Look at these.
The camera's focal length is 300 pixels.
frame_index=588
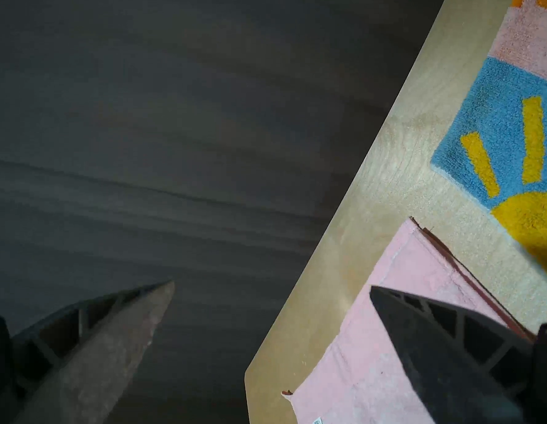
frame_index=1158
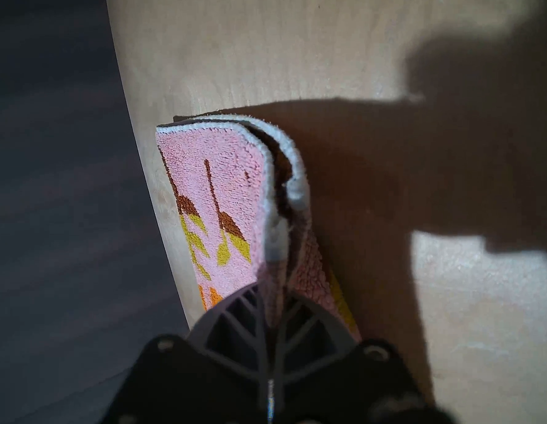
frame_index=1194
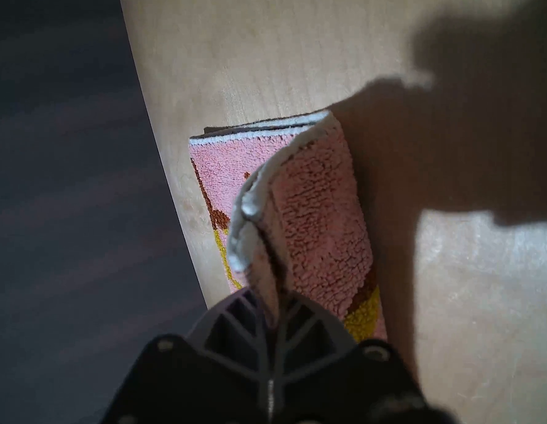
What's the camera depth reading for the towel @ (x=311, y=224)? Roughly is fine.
126 millimetres

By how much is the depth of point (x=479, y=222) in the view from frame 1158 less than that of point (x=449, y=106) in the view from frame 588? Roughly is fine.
167 millimetres

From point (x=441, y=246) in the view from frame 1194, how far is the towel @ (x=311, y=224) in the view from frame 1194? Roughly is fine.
63 millimetres

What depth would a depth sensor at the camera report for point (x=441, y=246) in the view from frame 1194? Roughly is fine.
134 millimetres

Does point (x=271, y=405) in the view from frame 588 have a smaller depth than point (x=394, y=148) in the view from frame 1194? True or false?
False

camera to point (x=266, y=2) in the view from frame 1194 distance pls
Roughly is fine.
164 millimetres

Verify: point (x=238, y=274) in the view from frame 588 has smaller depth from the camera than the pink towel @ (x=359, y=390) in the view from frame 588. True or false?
False

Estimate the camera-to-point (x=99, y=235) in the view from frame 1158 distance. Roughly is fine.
910 millimetres

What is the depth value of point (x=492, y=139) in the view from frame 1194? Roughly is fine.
101 millimetres

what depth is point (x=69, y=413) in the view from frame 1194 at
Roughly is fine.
903 millimetres

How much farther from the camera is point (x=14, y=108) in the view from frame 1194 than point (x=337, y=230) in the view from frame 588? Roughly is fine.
230 millimetres

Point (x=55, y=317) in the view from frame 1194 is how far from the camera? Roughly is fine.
832 millimetres

